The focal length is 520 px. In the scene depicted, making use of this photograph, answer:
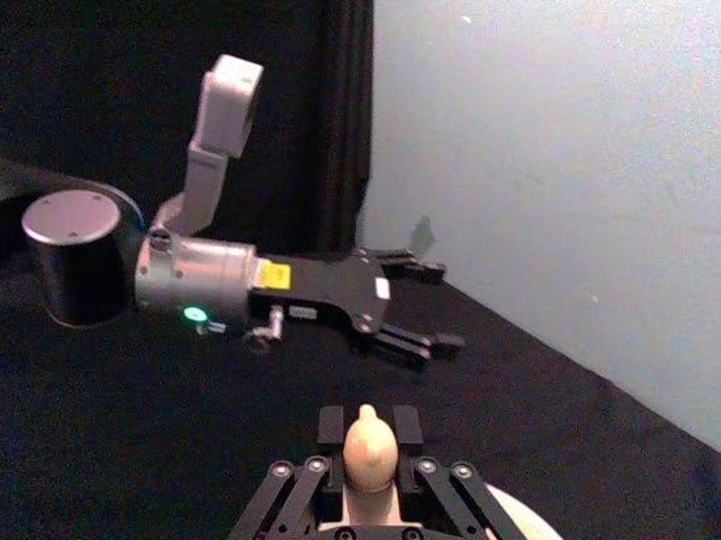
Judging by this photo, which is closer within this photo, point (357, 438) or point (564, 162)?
point (357, 438)

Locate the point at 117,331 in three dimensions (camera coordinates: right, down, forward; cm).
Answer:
(-27.5, 7.0, 57.3)

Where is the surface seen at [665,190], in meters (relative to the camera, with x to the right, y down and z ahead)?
(0.278, -0.073, 0.475)

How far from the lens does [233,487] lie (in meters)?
0.37

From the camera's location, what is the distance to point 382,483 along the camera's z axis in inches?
5.65

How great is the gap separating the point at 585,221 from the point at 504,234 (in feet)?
0.42

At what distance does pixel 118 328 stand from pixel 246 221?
1.501 feet

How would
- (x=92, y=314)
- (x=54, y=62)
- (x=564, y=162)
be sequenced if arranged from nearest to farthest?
(x=92, y=314) < (x=564, y=162) < (x=54, y=62)

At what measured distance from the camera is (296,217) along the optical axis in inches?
40.85

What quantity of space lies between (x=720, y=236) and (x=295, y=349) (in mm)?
409

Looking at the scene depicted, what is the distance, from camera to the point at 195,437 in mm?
419

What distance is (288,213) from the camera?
1.03 m

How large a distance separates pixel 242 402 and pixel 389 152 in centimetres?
58.5

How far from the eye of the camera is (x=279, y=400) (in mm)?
477

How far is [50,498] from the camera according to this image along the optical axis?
1.125 ft

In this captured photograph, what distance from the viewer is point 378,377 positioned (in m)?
0.52

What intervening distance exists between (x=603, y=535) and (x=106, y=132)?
87.9cm

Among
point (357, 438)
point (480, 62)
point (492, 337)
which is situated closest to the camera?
point (357, 438)

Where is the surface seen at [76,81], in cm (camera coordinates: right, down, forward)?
(-46.1, -30.6, 81.0)

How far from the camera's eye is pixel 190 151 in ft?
0.90

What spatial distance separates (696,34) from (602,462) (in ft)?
1.20

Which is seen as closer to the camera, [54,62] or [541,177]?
[541,177]

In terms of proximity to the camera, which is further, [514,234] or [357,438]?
[514,234]
